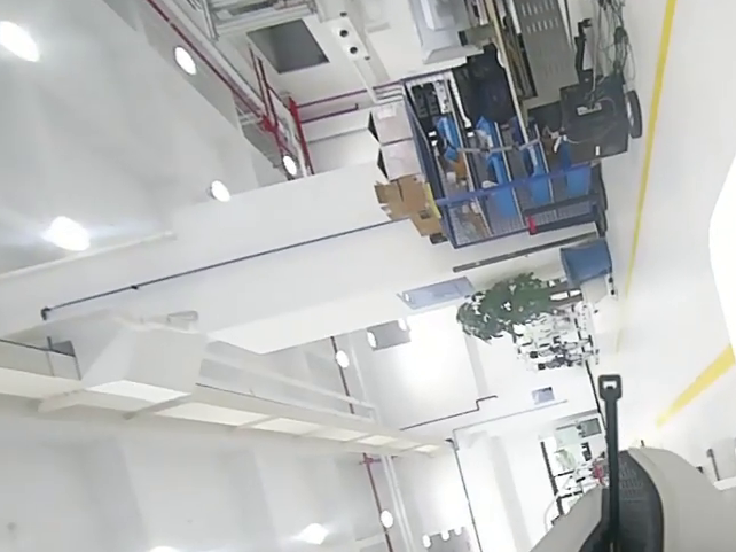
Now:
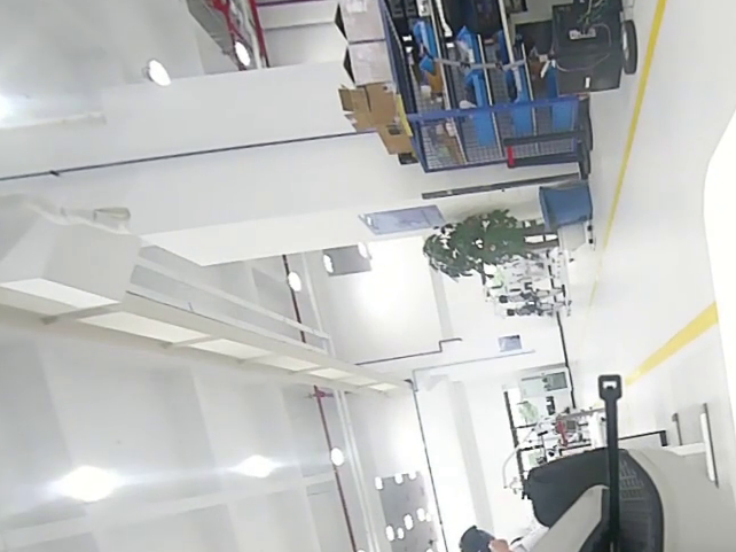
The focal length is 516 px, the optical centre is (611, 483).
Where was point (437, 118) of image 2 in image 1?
[462, 199]
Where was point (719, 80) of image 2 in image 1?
[720, 133]
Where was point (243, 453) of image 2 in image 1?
[301, 523]
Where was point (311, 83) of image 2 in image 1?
[350, 183]
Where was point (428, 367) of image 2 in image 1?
[467, 426]
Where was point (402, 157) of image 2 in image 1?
[433, 238]
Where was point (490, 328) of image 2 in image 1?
[523, 383]
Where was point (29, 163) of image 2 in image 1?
[111, 281]
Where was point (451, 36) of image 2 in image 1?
[470, 126]
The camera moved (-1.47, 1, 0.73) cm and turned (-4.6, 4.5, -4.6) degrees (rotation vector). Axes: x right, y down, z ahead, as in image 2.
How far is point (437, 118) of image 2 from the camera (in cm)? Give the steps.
In image 1: (462, 199)
Lens distortion: small
Without the rotation = (462, 199) rotated by (4.6, -4.5, 4.6) degrees = (435, 120)
Parallax in x = 435 - 437 = -2 px, too small to triangulate
Depth by eye ≈ 383.9 cm
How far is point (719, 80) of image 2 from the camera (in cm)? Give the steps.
In image 1: (720, 133)
Lens distortion: small
Without the rotation = (720, 133) rotated by (4.6, -4.5, 4.6) degrees = (714, 84)
Parallax in x = 714 - 719 = -5 px, too small to triangulate
Depth by eye ≈ 194.8 cm
